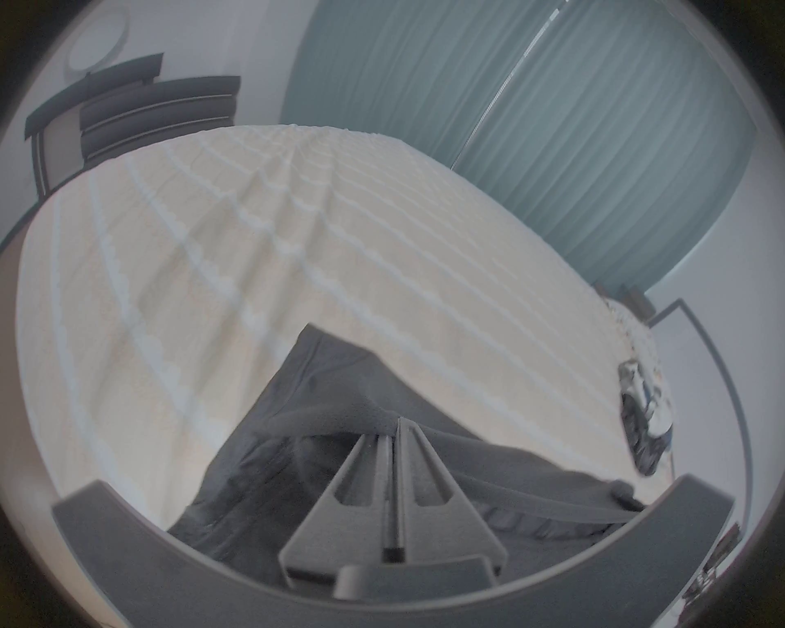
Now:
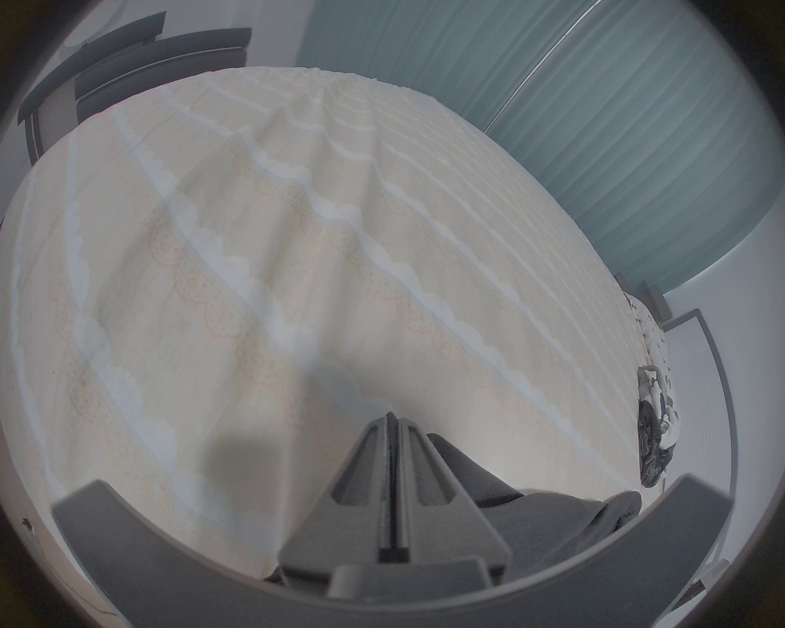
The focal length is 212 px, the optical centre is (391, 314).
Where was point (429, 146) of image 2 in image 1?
[380, 190]
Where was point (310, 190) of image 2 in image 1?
[274, 235]
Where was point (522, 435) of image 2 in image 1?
[435, 402]
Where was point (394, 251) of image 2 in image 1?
[328, 271]
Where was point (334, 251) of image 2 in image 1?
[286, 273]
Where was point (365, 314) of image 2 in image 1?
[301, 309]
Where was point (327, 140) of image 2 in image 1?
[291, 197]
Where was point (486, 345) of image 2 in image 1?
[398, 332]
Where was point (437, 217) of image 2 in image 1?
[370, 246]
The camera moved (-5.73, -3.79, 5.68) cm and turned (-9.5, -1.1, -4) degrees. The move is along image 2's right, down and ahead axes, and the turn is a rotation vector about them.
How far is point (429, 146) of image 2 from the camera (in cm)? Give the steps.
Match in image 1: (380, 190)
Lens distortion: too large to triangulate
Depth: about 28.1 cm
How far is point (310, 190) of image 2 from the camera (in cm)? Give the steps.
Match in image 1: (274, 235)
Lens distortion: too large to triangulate
Depth: about 13.1 cm
